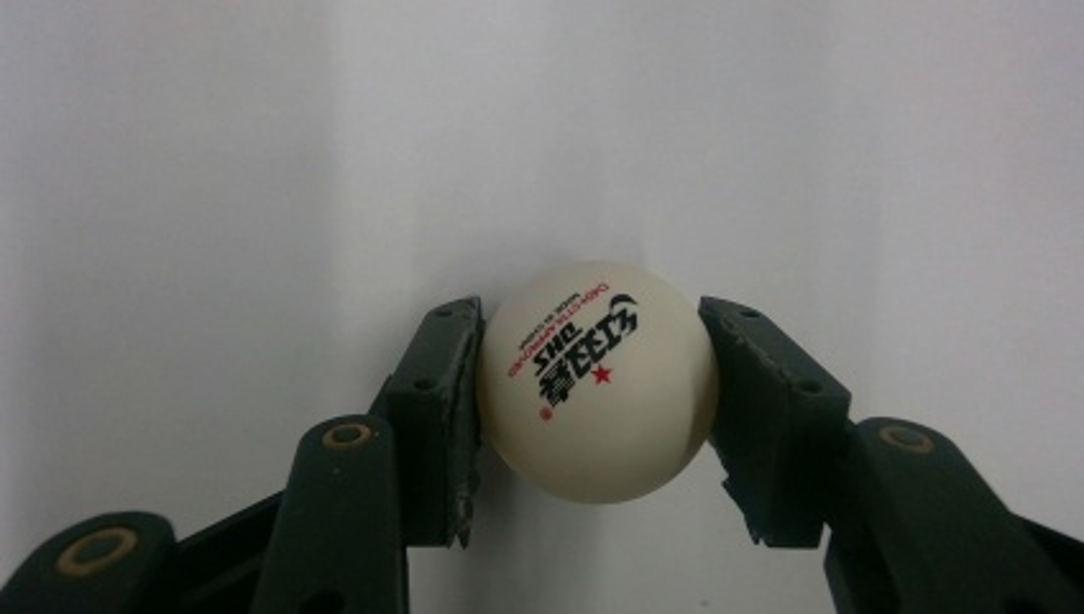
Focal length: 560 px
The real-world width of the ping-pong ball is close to thirty-three millimetres.
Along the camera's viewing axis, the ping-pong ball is sixty-seven millimetres out.
